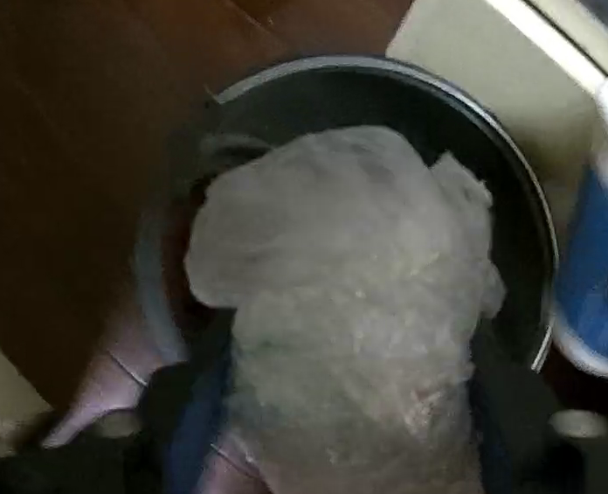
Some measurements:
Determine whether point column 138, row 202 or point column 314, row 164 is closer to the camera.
Point column 314, row 164

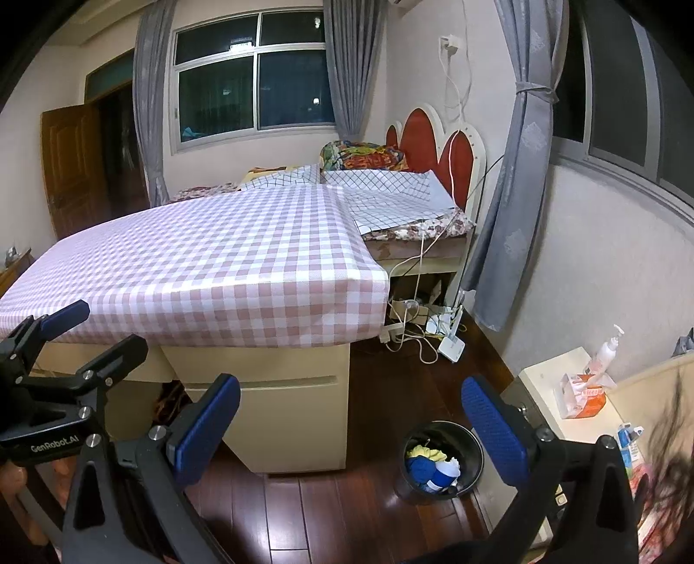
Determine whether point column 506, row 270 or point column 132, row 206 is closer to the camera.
Point column 506, row 270

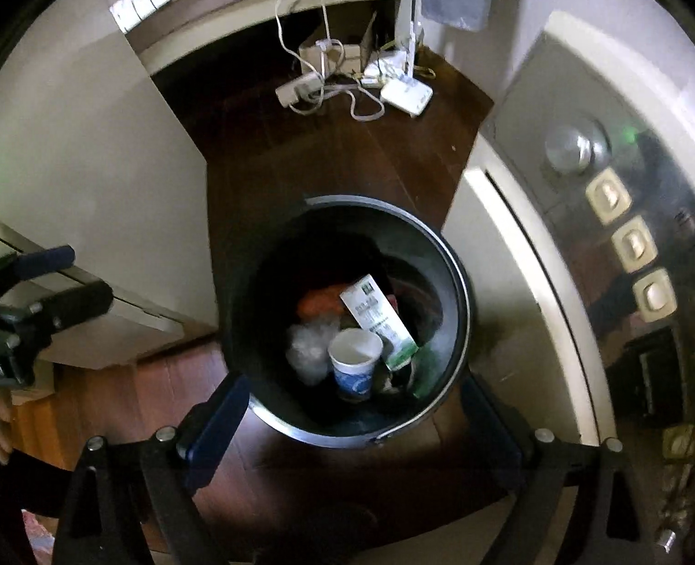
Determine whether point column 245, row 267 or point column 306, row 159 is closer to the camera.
Point column 245, row 267

